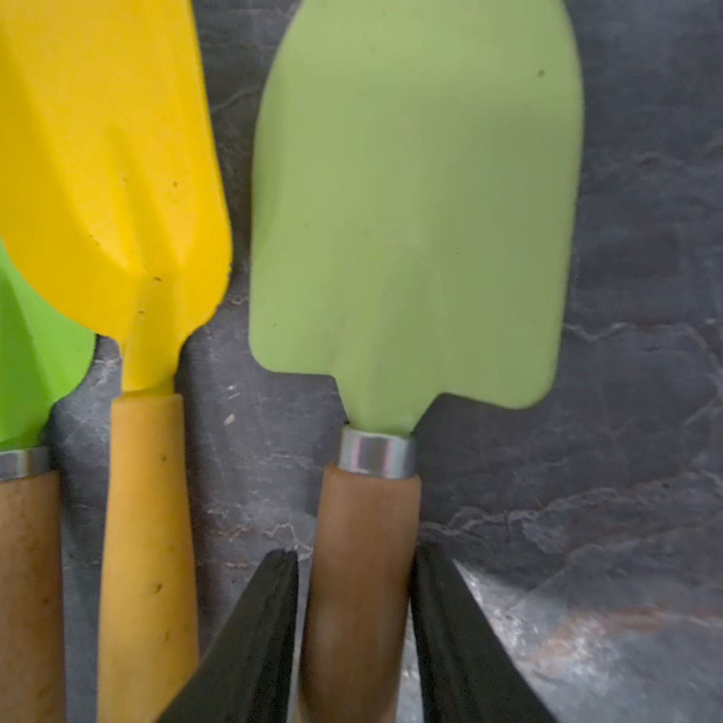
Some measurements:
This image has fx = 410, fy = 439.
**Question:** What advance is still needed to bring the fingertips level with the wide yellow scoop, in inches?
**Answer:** 2.1

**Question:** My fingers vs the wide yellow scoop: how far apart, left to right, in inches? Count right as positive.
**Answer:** -2.8

